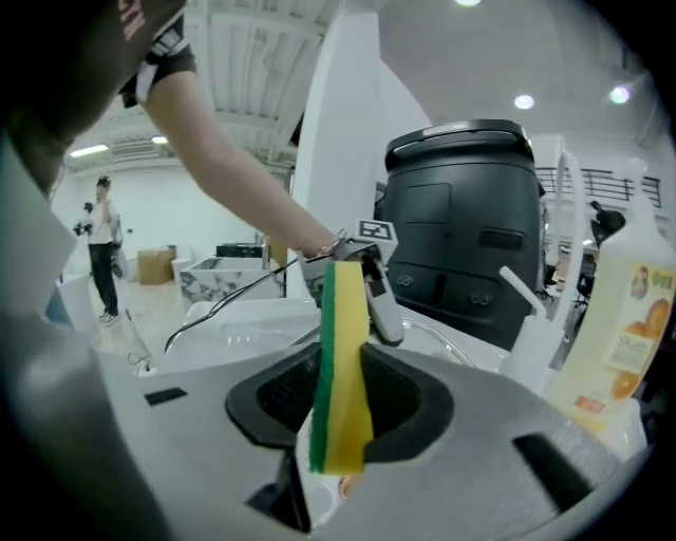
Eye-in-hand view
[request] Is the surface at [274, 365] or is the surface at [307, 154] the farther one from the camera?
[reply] the surface at [307, 154]
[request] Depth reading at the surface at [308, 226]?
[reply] 23.5 cm
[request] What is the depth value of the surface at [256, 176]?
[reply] 18.1 cm
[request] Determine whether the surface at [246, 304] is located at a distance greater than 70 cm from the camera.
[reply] no
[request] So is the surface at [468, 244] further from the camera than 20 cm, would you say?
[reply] yes
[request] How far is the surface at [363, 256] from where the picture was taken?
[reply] 21.9 cm
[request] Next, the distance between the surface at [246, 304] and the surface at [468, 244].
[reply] 58.5 cm
